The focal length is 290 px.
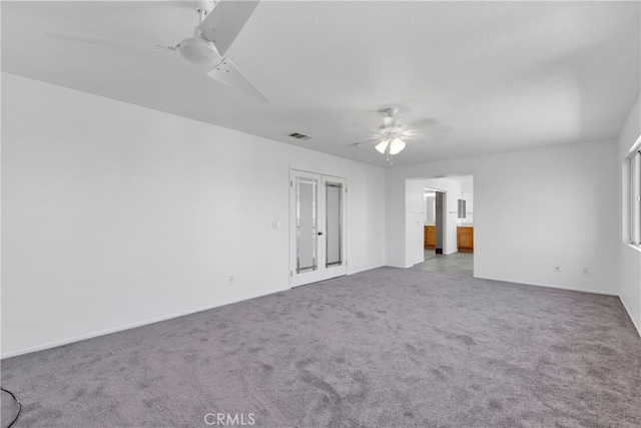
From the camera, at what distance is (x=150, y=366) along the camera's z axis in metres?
2.49

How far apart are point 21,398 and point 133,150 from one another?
2.41 meters

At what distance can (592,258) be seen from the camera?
479cm

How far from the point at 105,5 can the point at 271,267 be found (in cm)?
377

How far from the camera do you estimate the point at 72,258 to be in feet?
9.71

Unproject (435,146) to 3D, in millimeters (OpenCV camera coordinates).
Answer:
(2015, -1179, 5121)

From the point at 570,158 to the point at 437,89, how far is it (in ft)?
12.4

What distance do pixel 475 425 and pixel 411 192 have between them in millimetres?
5961

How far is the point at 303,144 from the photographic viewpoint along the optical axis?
5.14 meters

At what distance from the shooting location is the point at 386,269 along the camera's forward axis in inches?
272

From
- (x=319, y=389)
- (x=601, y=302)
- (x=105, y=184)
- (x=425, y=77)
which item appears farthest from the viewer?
(x=601, y=302)

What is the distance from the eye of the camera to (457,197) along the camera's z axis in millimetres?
10375

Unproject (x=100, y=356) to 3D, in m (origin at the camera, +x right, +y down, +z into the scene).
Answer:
(-2.01, 1.30, 2.66)

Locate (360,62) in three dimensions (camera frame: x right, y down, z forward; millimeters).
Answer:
(322, -1230, 2371)

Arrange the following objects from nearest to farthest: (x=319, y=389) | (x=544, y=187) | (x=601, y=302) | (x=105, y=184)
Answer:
(x=319, y=389) < (x=105, y=184) < (x=601, y=302) < (x=544, y=187)

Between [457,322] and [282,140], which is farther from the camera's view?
[282,140]

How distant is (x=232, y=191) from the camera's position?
14.2 ft

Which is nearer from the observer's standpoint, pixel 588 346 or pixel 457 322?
pixel 588 346

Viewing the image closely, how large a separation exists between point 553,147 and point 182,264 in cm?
629

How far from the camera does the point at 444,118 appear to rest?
3674mm

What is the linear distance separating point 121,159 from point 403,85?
312cm

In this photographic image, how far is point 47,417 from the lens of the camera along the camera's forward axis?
1876mm

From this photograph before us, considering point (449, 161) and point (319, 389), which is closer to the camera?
point (319, 389)
